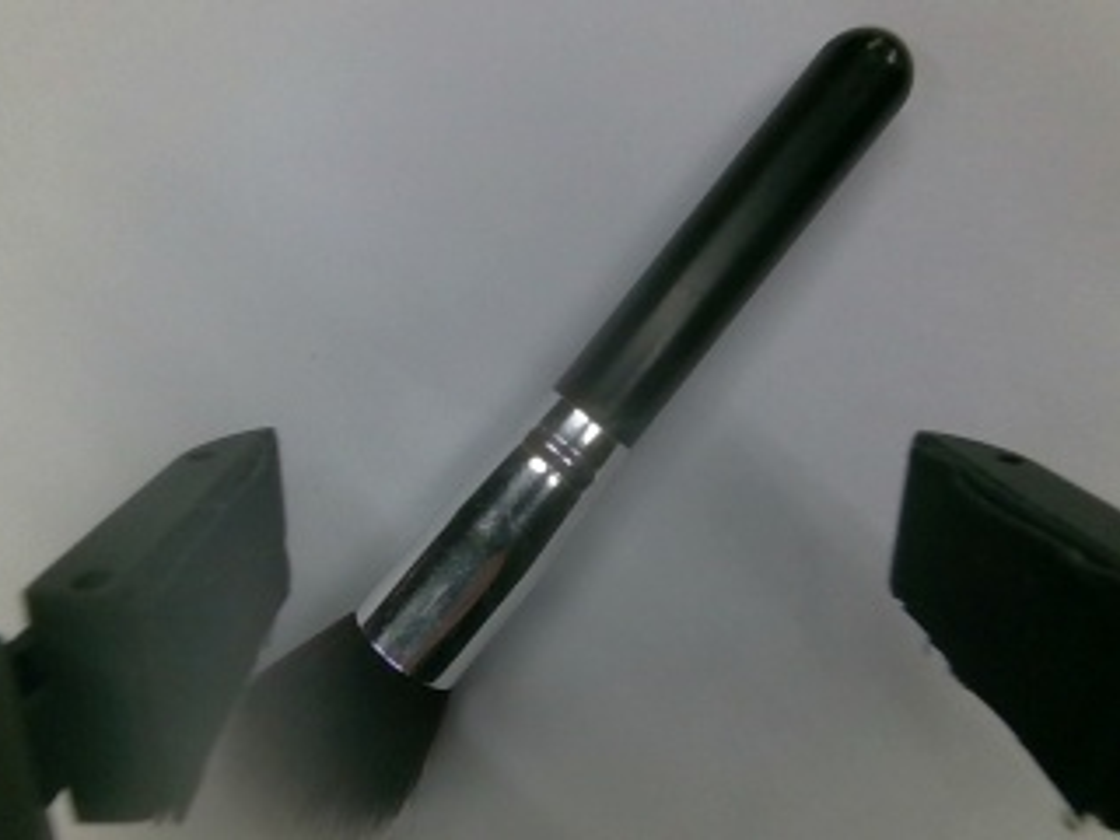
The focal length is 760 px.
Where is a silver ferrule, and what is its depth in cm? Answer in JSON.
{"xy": [432, 617], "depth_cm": 12.4}
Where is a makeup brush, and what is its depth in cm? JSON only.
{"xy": [344, 708], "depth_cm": 12.2}
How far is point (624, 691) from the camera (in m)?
0.140
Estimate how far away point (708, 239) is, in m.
0.123
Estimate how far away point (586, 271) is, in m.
0.138
